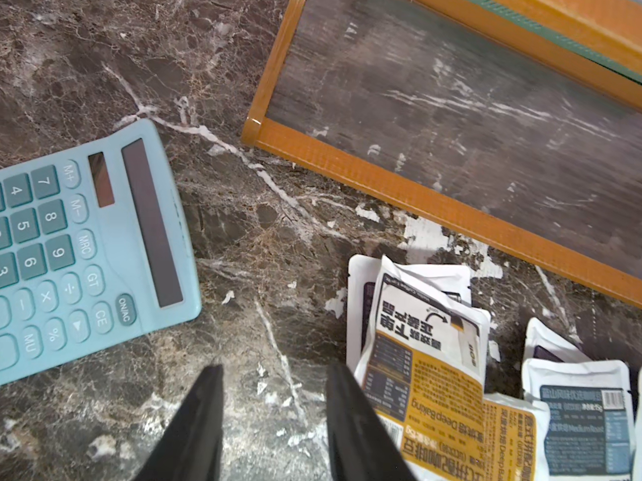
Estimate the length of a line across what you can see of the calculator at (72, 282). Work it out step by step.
Physical size: about 11.9 cm
Opposite edges: (31, 160), (96, 351)
Size in the image = sqrt((96 - 31)^2 + (351 - 160)^2) = 202 px
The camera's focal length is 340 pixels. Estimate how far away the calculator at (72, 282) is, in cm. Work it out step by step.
Depth = focal length * physical size / size in the image = 340 * 11.9 / 202 = 20.0 cm
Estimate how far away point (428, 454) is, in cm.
18.4
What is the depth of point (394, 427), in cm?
18.7
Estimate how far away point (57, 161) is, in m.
0.22
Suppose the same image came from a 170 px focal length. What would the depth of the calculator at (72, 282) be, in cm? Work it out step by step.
Depth = focal length * physical size / size in the image = 170 * 11.9 / 202 = 10.0 cm
